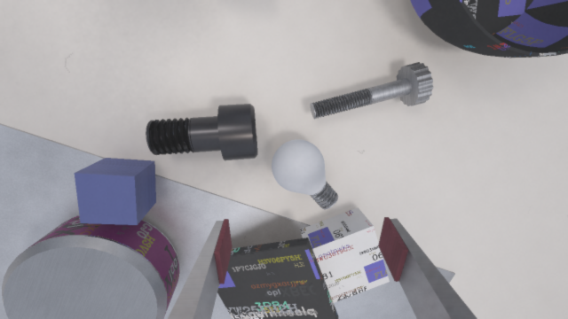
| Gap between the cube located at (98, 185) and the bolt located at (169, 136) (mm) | 11 millimeters |
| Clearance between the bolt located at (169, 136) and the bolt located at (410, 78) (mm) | 33 millimeters |
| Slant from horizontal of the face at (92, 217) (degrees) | 0° |
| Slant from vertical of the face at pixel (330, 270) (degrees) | 90° |
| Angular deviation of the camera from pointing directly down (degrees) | 18° |
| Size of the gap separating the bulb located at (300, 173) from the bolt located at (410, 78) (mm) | 14 millimeters |
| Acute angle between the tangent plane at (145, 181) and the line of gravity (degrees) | 0° |
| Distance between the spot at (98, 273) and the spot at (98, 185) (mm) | 48 millimeters |
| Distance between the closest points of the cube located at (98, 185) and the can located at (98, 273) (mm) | 5 millimeters |
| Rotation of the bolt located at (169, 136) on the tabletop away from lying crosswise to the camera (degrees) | 3° |
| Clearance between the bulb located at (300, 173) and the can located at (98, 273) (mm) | 83 millimeters |
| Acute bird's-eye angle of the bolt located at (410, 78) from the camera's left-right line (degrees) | 14° |
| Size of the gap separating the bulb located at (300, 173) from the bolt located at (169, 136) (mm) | 9 millimeters |
